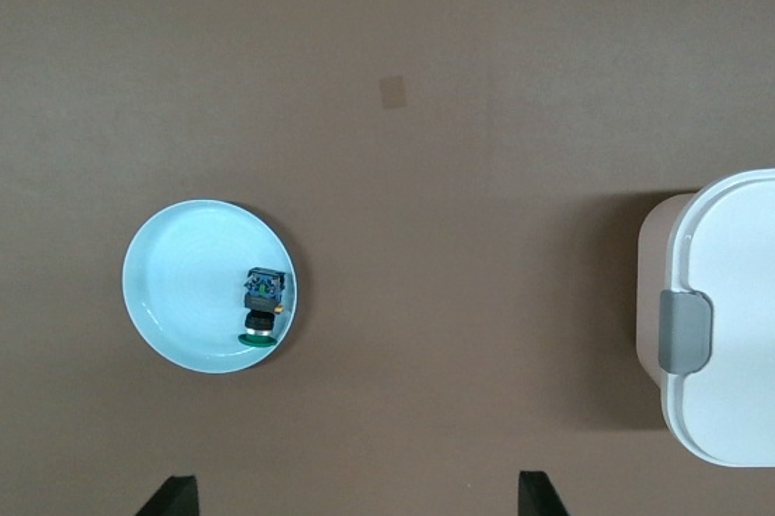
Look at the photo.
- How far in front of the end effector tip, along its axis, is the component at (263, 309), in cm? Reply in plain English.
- In the gripper's forward direction, the gap from the tips to the component at (263, 309) measures 38.8 centimeters.
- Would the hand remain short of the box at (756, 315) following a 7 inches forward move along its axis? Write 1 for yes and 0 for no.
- 1
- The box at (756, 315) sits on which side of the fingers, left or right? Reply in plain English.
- Horizontally, the box at (756, 315) is offset from the gripper to the right.
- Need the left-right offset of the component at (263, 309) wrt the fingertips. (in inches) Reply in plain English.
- I need to move sideways to line up with the component at (263, 309), and the move is 4.9 inches left.
